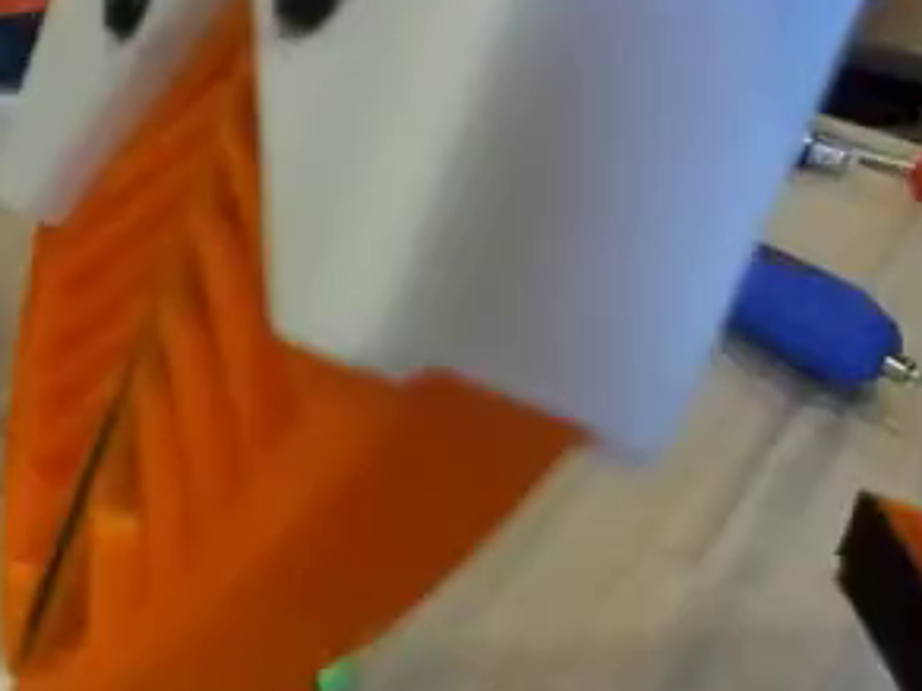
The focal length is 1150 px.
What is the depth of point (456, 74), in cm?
8.6
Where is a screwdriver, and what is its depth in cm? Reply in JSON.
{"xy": [809, 320], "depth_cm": 53.9}
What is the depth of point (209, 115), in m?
0.13
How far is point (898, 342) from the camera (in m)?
0.54
